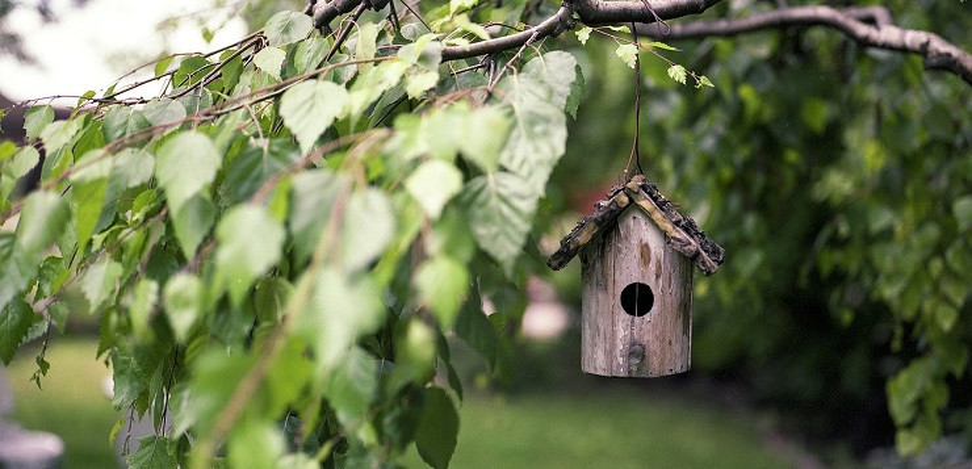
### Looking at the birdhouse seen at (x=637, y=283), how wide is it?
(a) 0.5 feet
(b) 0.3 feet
a

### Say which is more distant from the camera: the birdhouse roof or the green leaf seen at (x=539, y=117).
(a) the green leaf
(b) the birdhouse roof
b

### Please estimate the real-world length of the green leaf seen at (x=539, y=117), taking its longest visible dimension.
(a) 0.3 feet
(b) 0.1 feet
a

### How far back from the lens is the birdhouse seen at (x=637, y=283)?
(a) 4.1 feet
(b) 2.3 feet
a

